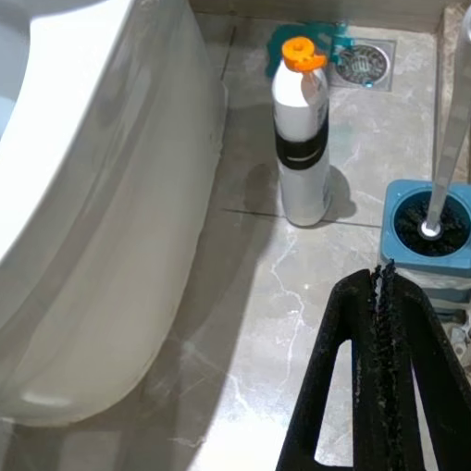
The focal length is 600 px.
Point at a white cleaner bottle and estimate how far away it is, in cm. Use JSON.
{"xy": [299, 81], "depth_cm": 59.9}
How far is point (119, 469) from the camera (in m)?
0.69
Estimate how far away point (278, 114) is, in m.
0.62
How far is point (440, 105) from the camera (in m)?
0.83
